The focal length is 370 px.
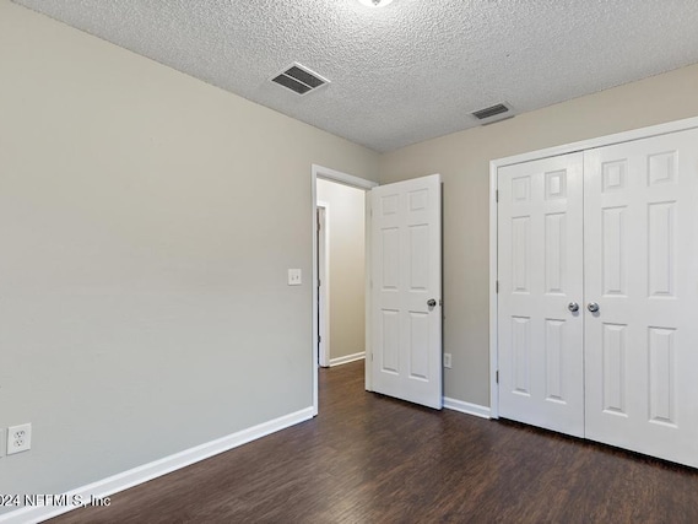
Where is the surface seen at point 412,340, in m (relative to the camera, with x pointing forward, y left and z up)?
(3.36, -0.59, -0.72)

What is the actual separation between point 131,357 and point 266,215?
4.16ft

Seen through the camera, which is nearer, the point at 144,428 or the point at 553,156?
the point at 144,428

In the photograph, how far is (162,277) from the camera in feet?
7.43

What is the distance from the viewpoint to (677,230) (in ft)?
7.08

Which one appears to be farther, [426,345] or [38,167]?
[426,345]

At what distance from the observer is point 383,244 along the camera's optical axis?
3603 millimetres

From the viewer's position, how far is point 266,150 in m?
2.82

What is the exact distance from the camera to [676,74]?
2179 millimetres

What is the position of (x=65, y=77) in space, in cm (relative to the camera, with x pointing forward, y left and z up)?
(195, 144, 94)

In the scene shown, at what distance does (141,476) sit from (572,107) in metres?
3.67

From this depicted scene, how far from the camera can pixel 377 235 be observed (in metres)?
3.65

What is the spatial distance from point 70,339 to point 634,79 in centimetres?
364

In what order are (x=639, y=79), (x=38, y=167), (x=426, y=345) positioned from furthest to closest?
(x=426, y=345), (x=639, y=79), (x=38, y=167)

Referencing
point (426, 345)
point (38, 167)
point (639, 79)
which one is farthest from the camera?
point (426, 345)

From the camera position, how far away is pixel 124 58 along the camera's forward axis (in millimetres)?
2139

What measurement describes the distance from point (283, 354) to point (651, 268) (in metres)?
2.60

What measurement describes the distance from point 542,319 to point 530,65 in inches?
68.9

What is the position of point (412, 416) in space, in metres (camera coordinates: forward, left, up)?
(3.05, -0.54, -1.29)

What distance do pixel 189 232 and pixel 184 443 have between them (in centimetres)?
132

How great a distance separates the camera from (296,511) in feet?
6.14

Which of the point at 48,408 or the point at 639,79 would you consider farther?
the point at 639,79

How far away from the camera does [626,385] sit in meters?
2.34
